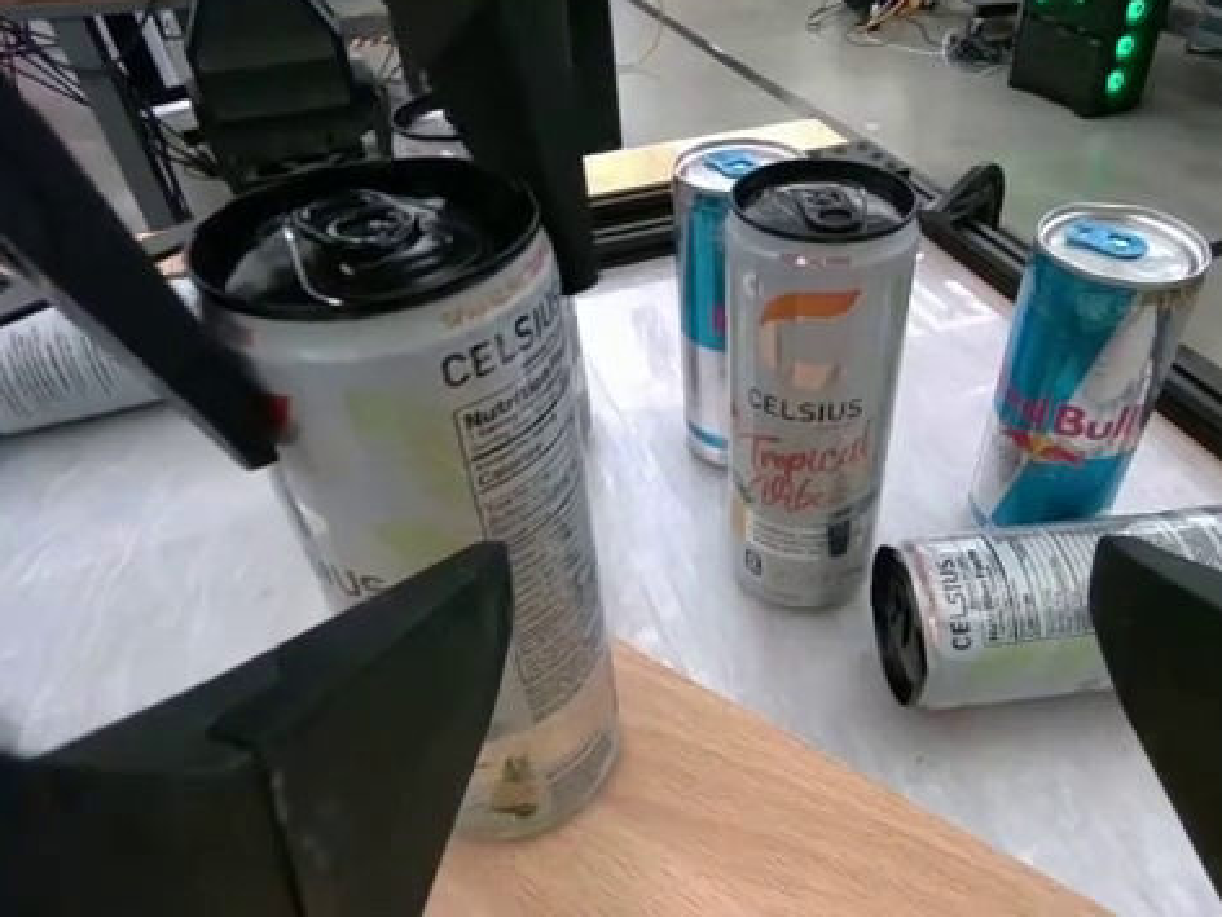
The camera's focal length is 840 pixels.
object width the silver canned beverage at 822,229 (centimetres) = 5.1
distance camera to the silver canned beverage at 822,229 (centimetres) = 23.4
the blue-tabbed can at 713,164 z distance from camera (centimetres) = 32.0
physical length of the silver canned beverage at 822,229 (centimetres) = 15.8
